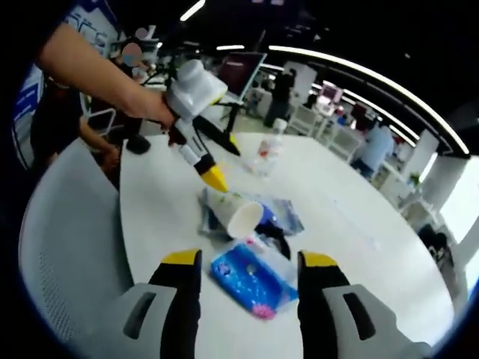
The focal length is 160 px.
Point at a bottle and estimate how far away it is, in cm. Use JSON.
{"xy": [270, 149], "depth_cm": 42.1}
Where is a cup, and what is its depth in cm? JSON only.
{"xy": [238, 213], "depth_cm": 24.3}
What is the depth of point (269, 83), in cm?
416.9
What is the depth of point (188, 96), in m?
0.178
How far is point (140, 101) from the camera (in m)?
0.167
